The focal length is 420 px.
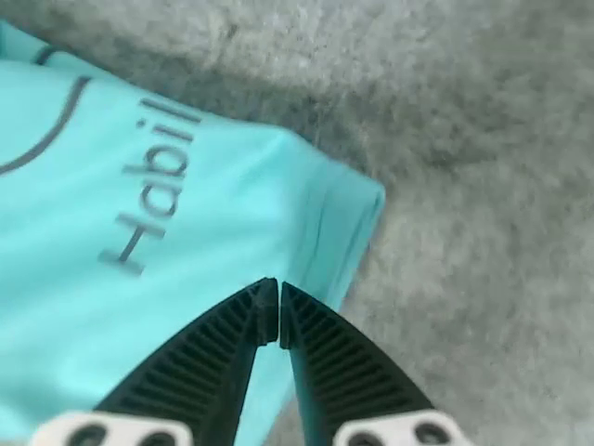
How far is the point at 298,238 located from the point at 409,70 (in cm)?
7.2

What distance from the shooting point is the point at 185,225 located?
156mm

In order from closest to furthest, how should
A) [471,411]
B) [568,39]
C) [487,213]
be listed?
1. [568,39]
2. [487,213]
3. [471,411]

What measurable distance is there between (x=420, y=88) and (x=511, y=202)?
0.194 feet

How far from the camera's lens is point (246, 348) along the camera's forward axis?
109 millimetres

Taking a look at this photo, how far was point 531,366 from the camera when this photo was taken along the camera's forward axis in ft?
0.646

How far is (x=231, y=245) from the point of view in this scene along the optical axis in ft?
0.520

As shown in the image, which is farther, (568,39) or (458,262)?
(458,262)

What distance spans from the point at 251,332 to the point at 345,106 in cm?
8.8

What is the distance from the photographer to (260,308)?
4.64 inches

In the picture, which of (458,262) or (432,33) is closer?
(432,33)

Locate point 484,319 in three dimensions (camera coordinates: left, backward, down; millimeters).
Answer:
(-85, -188, 44)

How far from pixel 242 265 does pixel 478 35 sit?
0.380 feet

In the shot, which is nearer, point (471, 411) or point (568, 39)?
point (568, 39)

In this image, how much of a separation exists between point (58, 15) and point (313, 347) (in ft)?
0.460

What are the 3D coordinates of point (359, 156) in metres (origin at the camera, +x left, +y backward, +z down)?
(-0.025, -0.161, -0.024)

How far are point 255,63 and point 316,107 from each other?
0.027m

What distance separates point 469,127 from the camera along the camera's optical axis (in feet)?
0.513

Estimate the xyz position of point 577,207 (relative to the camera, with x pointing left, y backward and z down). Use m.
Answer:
(-0.113, -0.167, -0.005)

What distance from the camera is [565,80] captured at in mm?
150

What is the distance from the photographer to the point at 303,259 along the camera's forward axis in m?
0.161

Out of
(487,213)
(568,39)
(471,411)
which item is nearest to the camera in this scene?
(568,39)

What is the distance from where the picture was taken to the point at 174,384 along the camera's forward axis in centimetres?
8.7
